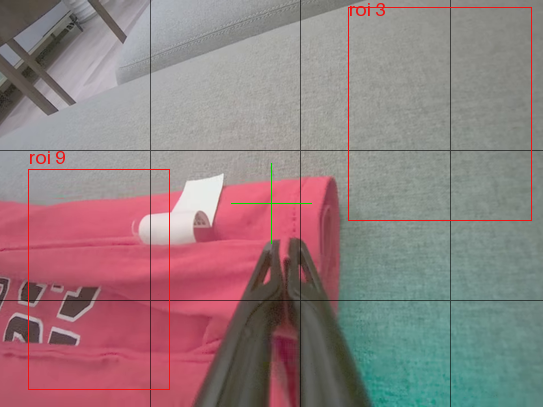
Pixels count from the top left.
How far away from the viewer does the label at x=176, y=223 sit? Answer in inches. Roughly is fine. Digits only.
5
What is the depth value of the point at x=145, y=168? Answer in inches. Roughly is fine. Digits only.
9
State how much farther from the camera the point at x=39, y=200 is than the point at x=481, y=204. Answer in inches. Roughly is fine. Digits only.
6
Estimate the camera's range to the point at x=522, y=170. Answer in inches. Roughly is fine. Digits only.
5
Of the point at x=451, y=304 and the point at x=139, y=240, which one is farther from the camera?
point at x=139, y=240
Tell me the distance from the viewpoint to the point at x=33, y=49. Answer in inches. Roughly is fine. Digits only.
89
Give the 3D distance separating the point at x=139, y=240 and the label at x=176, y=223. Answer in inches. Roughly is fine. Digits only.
1
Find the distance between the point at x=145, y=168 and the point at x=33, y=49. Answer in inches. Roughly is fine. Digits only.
116
